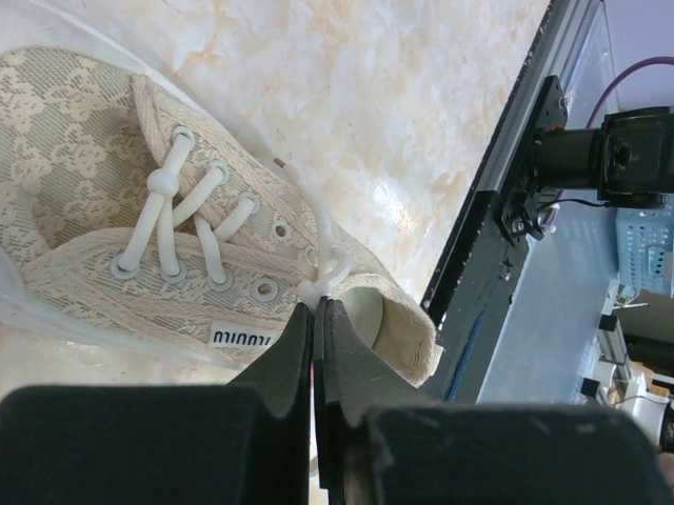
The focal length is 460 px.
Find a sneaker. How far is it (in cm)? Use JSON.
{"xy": [52, 158], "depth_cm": 13.8}
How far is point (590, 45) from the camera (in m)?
0.606
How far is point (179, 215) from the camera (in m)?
0.150
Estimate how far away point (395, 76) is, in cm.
31.5
